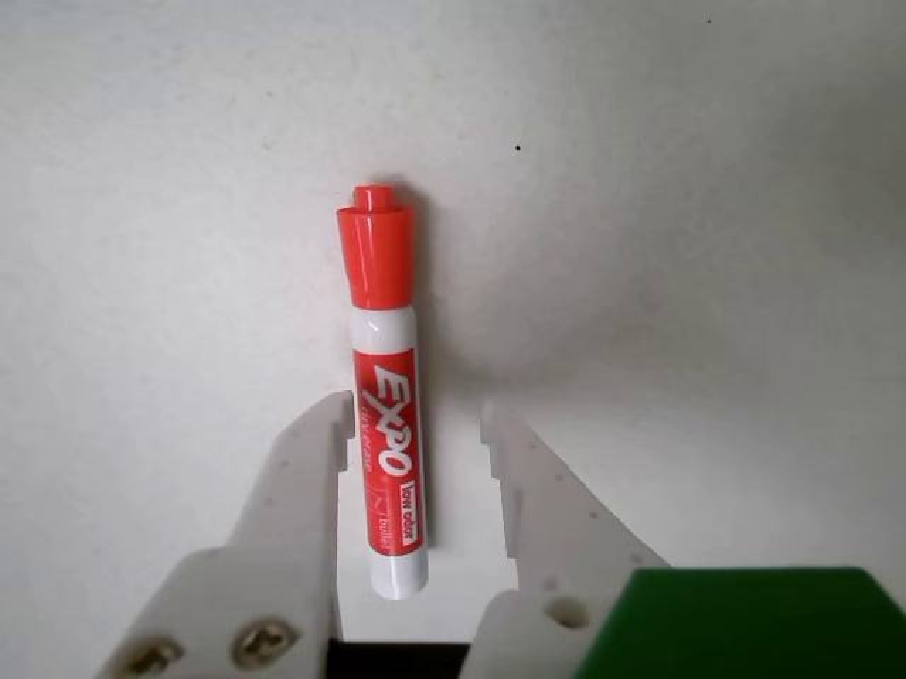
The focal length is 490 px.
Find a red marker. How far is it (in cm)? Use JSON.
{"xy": [375, 227], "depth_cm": 12.0}
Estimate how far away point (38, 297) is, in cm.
13.2
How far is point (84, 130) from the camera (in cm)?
11.8
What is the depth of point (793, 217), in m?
0.15
